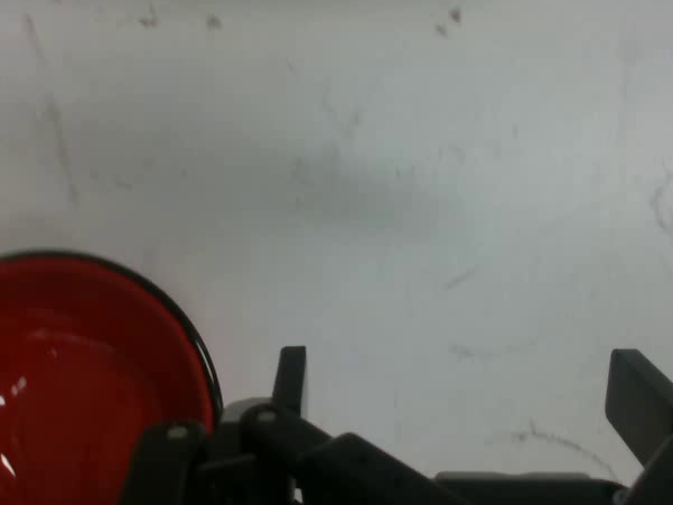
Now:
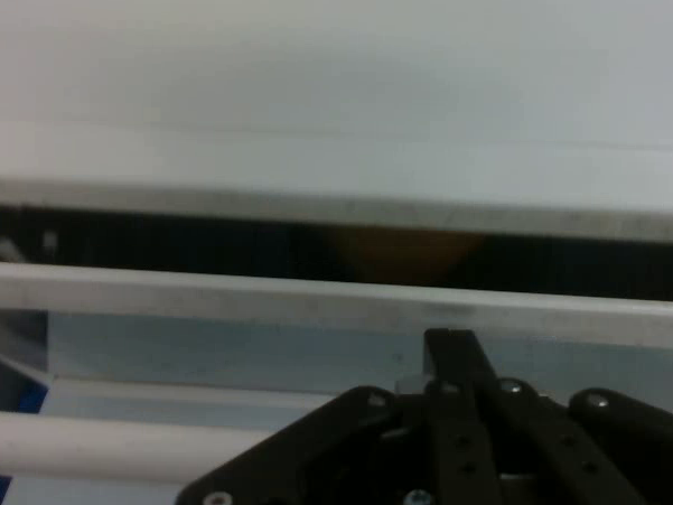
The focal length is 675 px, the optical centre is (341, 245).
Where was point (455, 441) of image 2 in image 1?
on the gripper
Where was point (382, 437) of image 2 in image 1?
moved
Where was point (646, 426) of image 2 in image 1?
moved
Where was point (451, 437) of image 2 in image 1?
on the gripper
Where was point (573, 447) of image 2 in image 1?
on the gripper
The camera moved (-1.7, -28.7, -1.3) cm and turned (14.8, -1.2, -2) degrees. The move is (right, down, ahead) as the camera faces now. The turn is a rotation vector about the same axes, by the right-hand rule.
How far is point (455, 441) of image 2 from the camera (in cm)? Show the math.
Match in image 1: it moves with the camera, so can't triangulate
Depth ≈ 11.3 cm
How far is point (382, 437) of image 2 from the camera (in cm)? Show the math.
Match in image 1: it moved, so can't triangulate
Depth ≈ 12.8 cm
